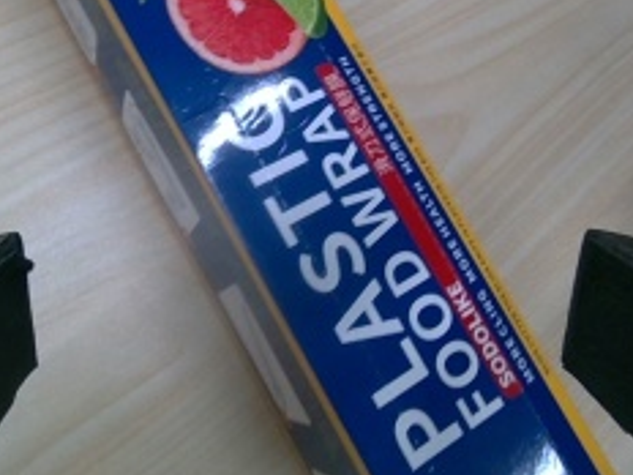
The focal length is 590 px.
the spot at (244, 241) depth value ... 12.3 cm
box pixel ... (315, 219)
